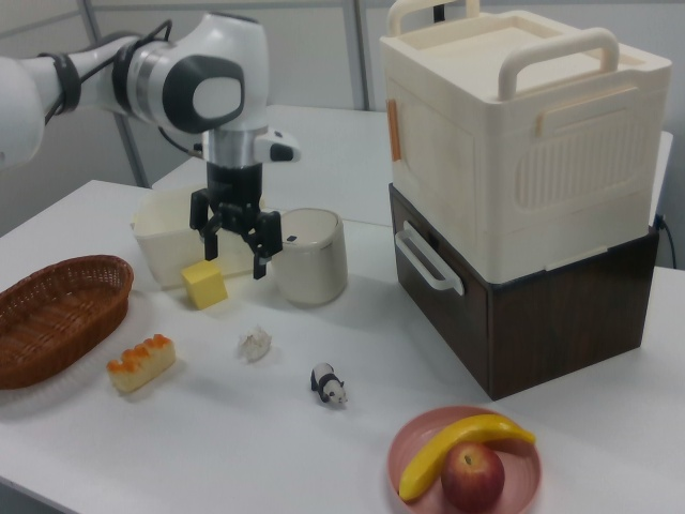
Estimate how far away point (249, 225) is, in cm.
89.5
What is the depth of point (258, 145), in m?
0.839
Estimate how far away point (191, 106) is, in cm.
72.9
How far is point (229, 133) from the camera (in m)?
0.820
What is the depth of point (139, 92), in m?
0.740
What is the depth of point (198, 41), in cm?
75.0
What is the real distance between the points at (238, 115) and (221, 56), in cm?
7.8
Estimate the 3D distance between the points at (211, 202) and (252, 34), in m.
0.246
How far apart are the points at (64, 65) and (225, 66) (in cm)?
17.6
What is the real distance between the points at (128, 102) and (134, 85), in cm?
2.7
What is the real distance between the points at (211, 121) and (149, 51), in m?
0.104
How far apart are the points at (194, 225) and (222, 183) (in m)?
0.120
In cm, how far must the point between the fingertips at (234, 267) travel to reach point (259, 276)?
5.0
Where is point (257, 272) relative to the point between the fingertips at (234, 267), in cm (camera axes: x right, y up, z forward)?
3.8, -0.7, -3.5
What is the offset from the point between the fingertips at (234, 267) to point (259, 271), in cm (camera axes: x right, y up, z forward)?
4.0, -0.6, -3.4
